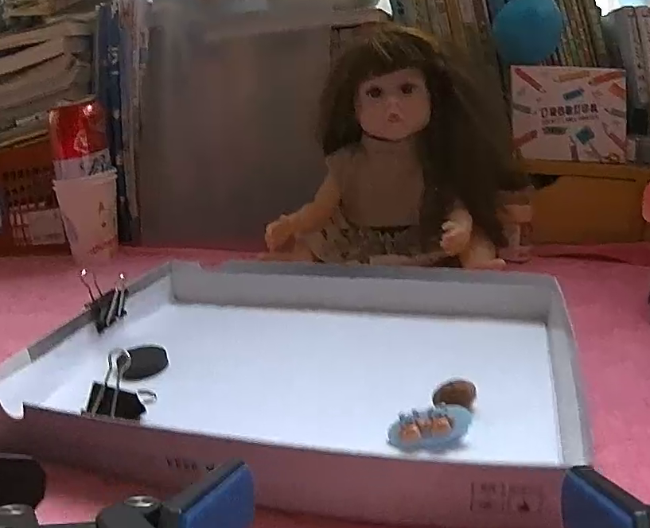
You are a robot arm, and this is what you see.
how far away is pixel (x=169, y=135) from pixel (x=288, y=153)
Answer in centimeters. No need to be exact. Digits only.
15

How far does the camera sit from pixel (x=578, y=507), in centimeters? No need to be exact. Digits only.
11

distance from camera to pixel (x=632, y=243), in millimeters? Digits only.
529

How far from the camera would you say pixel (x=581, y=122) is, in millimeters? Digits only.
537

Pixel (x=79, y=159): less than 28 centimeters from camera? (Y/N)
N.

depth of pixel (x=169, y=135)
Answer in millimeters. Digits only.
661

